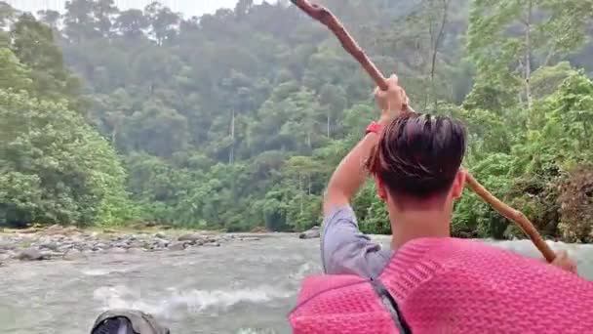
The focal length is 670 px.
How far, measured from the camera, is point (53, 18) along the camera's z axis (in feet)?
117

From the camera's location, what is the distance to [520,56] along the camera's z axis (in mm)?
12055

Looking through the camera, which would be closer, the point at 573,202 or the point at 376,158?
the point at 376,158

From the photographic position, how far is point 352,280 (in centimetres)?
39

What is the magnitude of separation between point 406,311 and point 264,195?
21906mm

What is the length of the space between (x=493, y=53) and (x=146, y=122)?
19223 mm

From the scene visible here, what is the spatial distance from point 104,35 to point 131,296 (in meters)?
34.5

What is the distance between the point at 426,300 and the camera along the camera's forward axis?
0.38 m

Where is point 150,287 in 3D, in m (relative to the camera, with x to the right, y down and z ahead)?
(-1.00, 0.83, 4.64)

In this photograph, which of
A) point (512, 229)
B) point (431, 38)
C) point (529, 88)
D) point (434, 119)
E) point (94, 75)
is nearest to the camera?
point (434, 119)

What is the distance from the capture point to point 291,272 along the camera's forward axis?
17.1 feet

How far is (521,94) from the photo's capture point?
13.4 m

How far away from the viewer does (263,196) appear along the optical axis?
2242 cm

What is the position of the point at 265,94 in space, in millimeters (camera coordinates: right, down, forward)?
(-1404, -3320, 30781)

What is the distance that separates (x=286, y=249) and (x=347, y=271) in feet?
23.0

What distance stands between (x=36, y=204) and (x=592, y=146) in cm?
1104

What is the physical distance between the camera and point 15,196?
13.8m

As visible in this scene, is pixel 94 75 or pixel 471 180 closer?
pixel 471 180

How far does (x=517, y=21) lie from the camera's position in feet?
42.6

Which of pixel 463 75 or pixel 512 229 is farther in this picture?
pixel 463 75

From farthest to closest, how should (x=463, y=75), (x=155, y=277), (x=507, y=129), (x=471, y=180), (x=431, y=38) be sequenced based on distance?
(x=463, y=75) → (x=431, y=38) → (x=507, y=129) → (x=155, y=277) → (x=471, y=180)

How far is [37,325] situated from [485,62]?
31.7ft

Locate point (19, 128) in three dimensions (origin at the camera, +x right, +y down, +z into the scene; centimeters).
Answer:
(-593, -82, 1440)
